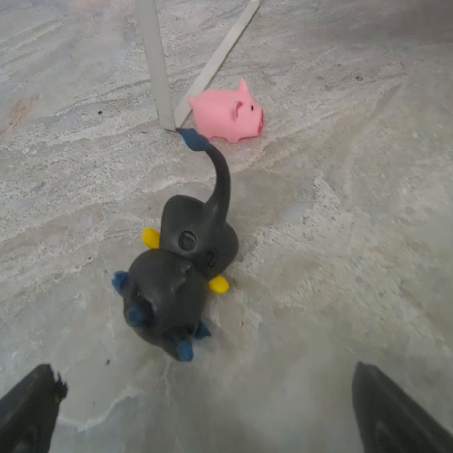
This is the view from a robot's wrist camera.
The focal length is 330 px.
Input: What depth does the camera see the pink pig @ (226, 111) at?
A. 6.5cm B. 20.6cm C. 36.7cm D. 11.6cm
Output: B.
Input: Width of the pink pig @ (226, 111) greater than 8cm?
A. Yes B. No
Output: B.
